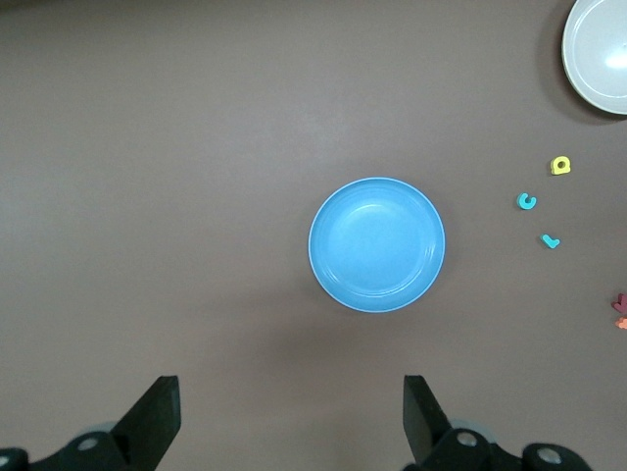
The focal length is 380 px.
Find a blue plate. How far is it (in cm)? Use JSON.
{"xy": [377, 230], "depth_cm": 56.5}
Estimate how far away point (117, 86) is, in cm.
55.0
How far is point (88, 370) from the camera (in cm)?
59.9
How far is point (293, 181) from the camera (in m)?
0.56
